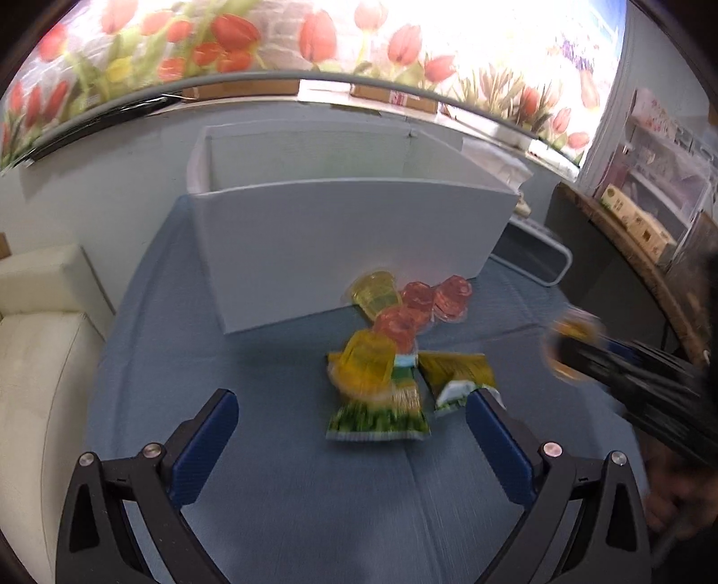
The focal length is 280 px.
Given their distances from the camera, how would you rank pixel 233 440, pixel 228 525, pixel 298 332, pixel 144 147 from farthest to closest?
pixel 144 147
pixel 298 332
pixel 233 440
pixel 228 525

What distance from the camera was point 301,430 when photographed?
16.7 cm

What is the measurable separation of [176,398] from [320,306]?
0.450 feet

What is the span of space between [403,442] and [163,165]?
0.566m

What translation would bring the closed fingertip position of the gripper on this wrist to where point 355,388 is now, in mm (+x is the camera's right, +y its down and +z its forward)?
(1, 12, 32)

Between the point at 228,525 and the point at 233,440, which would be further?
the point at 233,440

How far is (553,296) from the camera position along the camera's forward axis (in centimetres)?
32.6

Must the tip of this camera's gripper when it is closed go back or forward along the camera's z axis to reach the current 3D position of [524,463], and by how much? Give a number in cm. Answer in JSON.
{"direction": "back", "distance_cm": 7.0}

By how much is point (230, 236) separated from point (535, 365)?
0.950ft

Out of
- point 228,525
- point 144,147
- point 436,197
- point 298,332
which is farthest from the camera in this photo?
point 144,147

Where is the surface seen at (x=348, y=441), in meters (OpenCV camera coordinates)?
(-0.004, 0.086, 0.167)

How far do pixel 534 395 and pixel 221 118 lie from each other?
0.581 meters

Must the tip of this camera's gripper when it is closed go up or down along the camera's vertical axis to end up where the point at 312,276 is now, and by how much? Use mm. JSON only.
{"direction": "up", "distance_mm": 59}

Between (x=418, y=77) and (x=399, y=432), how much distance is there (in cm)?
52.1

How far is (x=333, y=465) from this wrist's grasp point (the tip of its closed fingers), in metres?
0.069

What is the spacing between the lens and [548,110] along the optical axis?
1.321ft

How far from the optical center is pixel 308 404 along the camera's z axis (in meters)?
0.180

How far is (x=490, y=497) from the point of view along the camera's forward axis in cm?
14.7

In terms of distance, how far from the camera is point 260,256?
0.539 feet

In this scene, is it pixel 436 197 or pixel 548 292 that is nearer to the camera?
pixel 436 197

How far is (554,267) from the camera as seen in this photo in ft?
1.020

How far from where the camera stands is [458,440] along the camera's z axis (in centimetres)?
17.7

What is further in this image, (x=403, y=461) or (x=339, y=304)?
(x=339, y=304)

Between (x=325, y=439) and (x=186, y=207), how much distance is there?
35.6 cm

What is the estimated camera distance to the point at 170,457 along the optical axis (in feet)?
0.197

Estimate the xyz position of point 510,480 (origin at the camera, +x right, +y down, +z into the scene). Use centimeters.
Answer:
(5.0, 5.5, 6.6)

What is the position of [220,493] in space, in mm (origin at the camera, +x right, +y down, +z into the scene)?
(-82, 112, 127)
